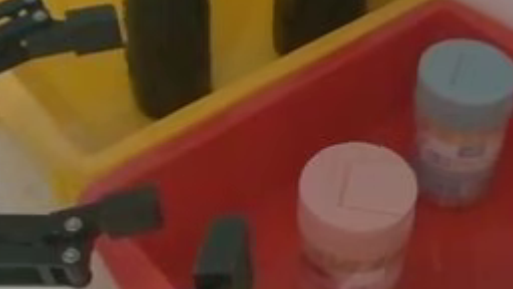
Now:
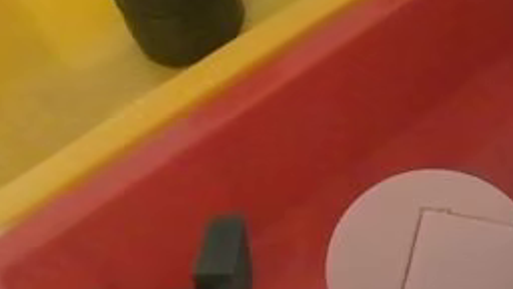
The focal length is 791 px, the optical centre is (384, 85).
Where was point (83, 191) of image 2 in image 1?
[141, 161]
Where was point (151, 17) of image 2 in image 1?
[157, 82]
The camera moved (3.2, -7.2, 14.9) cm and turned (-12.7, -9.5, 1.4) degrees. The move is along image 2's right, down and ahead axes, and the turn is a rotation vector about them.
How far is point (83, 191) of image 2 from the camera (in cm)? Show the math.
Match in image 1: (141, 161)
Lens distortion: small
Without the rotation = (141, 161) rotated by (12.7, 9.5, -1.4) degrees = (279, -11)
Disparity in y = -11 - 191 = -202 px
Pixels from centre = -11 - 85 = -96 px
Depth = (focal length · move down - pixels from centre · move ahead) / disparity = (791 · (-7.2) - (-96) · 14.9) / (-202) = (-5695.2 - (-1430.4)) / (-202) = -4264.8 / (-202) = 21.1 cm
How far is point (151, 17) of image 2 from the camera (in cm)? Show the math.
Match in image 1: (157, 82)
Lens distortion: small
Without the rotation = (157, 82) rotated by (12.7, 9.5, -1.4) degrees = (288, -90)
Disparity in x = 288 - 151 = 137 px
Pixels from centre = 288 - 384 = -96 px
Depth = (focal length · move right - pixels from centre · move ahead) / disparity = (791 · 3.2 - (-96) · 14.9) / 137 = (2531.2 - (-1430.4)) / 137 = 3961.6 / 137 = 28.9 cm
